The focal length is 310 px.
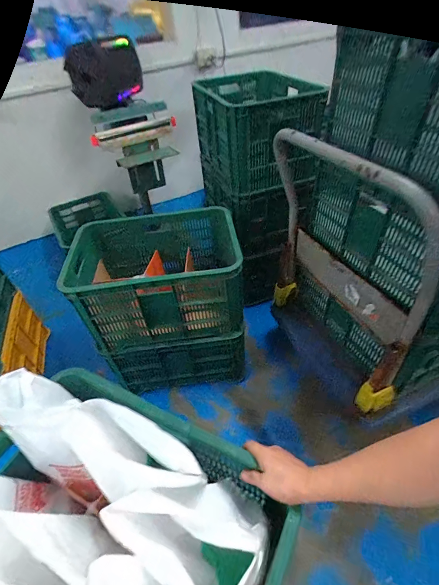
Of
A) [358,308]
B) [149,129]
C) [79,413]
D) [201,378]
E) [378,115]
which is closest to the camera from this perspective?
[79,413]

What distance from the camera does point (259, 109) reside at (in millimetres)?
952

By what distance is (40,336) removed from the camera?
4.562ft

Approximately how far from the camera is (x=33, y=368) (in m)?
1.268

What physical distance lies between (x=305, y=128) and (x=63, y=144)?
1.354 m

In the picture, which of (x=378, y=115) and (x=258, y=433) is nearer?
(x=378, y=115)

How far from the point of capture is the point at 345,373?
1.056 meters

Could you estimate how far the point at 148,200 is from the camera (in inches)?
71.25

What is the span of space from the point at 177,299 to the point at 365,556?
0.878 meters

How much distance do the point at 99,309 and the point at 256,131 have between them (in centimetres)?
73.9

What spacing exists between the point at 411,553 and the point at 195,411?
29.55 inches

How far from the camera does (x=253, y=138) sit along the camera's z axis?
3.317ft

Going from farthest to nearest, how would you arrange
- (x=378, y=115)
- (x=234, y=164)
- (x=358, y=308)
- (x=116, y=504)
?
1. (x=234, y=164)
2. (x=358, y=308)
3. (x=378, y=115)
4. (x=116, y=504)

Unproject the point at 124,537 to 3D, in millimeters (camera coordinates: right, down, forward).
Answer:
(-126, 326, 415)

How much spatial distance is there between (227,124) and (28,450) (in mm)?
1021

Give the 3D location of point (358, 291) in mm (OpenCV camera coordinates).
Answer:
(381, -3, 857)

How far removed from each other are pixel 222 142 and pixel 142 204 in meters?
0.838

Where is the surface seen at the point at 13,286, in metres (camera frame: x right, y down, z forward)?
(-0.852, -0.024, 1.291)

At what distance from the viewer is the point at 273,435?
3.595ft

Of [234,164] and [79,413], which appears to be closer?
[79,413]

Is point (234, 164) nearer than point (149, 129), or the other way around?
point (234, 164)

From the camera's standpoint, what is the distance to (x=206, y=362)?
1145 millimetres

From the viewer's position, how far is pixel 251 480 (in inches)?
19.15
